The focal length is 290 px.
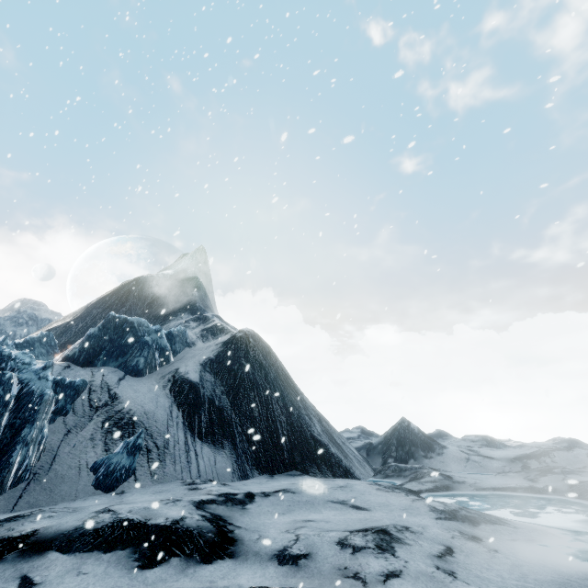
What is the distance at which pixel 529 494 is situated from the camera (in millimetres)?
12859

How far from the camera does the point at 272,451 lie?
16406 mm

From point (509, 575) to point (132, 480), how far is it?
38.9 feet

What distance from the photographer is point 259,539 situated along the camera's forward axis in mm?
6219

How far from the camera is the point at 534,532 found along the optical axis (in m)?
7.45

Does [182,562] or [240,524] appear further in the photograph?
[240,524]

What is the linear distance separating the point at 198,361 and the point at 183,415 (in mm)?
5481

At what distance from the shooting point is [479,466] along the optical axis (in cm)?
2223

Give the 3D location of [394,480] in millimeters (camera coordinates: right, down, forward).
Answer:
(5951, 11005, 17391)

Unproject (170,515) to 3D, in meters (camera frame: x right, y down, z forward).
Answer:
(-2.76, 4.95, 6.56)

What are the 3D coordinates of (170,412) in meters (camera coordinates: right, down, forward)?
(-6.54, 6.25, 15.55)

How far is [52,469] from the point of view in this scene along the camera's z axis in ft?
35.4

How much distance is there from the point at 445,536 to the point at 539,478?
12.4 m

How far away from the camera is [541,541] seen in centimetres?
691

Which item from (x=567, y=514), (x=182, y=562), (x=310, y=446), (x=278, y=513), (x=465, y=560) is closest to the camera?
(x=182, y=562)

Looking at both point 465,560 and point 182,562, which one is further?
point 465,560

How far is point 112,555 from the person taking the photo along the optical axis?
16.9ft

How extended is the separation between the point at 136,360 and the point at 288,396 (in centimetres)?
1034

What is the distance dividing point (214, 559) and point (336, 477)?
12.9 m

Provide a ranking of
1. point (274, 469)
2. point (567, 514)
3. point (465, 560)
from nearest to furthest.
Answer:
point (465, 560)
point (567, 514)
point (274, 469)

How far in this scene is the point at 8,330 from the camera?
58812 mm

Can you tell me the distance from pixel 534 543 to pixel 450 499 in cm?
679

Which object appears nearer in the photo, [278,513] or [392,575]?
[392,575]
